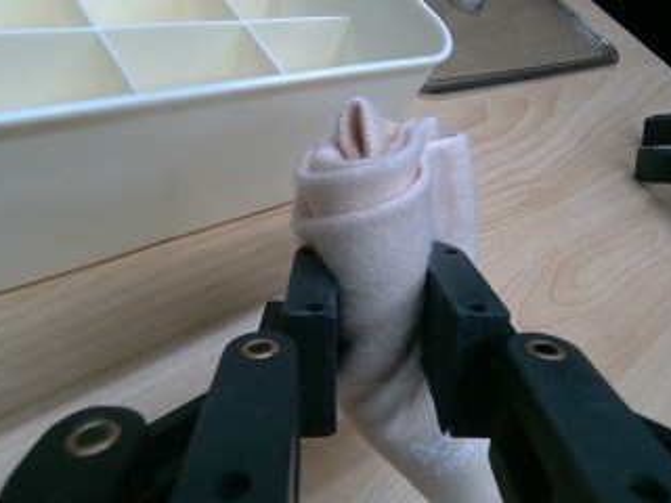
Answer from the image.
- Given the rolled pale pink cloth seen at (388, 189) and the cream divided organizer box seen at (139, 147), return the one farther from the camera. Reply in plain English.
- The cream divided organizer box is deeper.
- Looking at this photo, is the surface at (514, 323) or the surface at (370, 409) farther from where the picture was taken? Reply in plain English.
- The surface at (514, 323) is further.
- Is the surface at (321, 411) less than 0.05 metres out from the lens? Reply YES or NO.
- NO
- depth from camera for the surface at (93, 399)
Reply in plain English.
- The depth is 0.139 metres.
